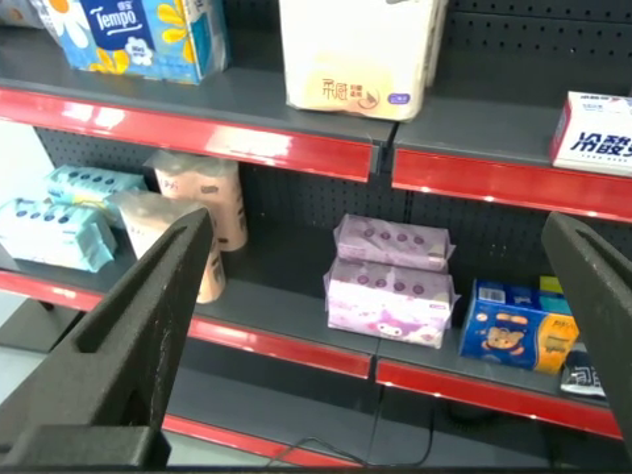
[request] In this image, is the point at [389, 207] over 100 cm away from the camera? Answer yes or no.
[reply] No
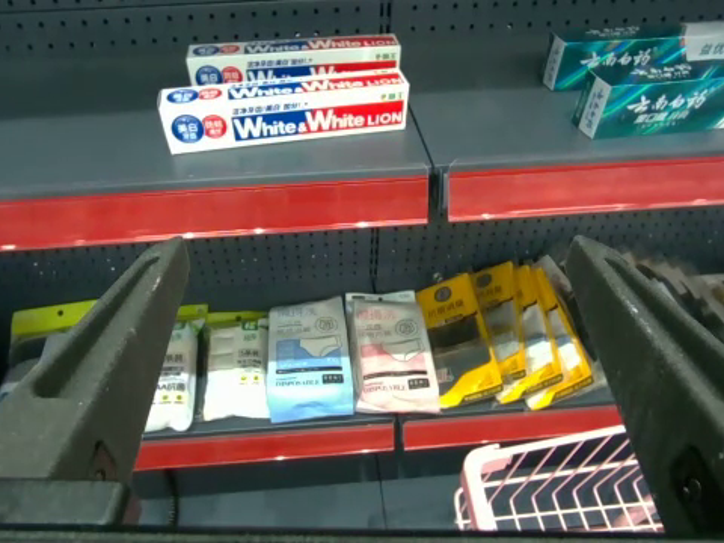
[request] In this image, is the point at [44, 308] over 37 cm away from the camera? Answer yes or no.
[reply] Yes
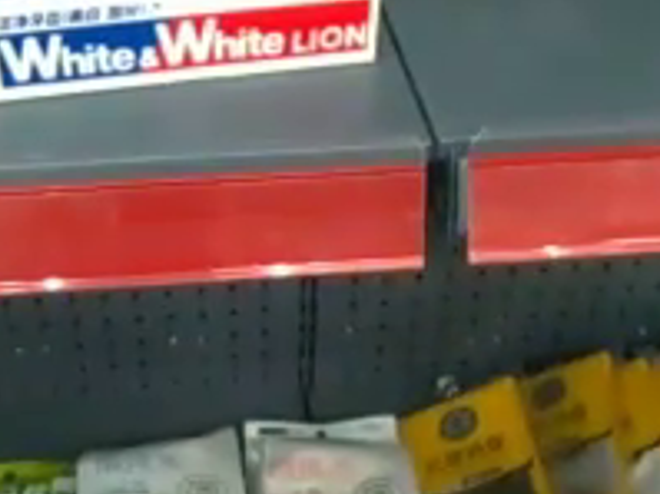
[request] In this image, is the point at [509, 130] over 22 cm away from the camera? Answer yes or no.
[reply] Yes
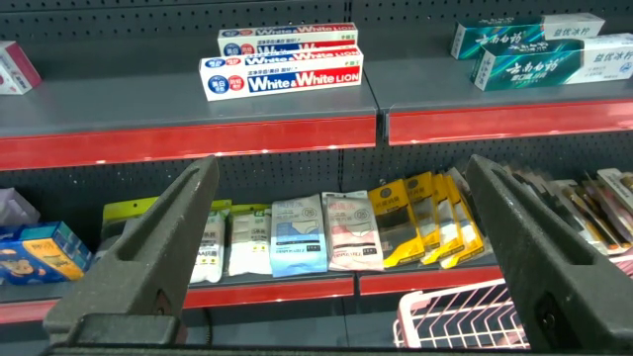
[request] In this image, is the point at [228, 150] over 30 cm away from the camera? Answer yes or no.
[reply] Yes
